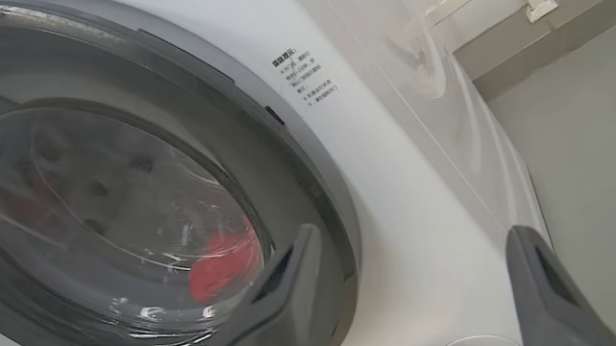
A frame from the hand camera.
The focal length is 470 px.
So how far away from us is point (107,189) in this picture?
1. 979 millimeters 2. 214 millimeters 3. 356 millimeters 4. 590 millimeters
4
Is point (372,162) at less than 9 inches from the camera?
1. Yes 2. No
2
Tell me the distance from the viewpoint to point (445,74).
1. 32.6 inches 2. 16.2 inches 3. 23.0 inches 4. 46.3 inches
3
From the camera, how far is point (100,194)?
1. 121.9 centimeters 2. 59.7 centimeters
2
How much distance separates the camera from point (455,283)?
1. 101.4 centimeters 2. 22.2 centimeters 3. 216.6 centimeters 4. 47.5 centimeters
4
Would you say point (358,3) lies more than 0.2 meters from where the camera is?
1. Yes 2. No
1
